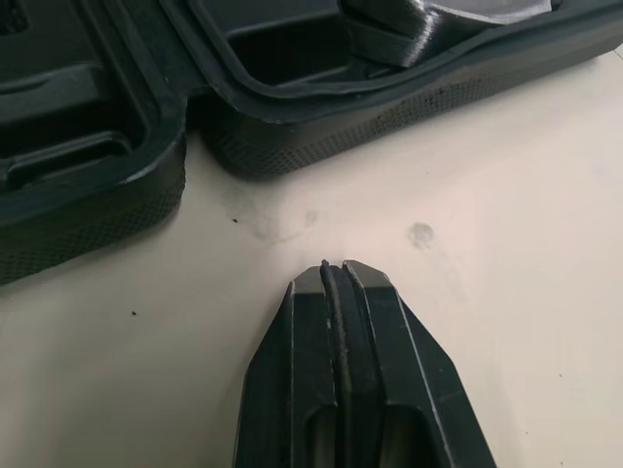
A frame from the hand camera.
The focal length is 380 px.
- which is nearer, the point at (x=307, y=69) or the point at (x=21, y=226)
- The nearer one is the point at (x=21, y=226).
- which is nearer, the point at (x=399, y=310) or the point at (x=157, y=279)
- The nearer one is the point at (x=399, y=310).
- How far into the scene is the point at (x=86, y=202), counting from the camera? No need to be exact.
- That's 6cm.
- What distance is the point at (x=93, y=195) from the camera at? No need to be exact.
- It's about 6cm away.
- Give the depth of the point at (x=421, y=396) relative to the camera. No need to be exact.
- It's about 6cm away.
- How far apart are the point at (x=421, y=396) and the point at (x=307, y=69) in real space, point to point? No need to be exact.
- Just about 9cm.
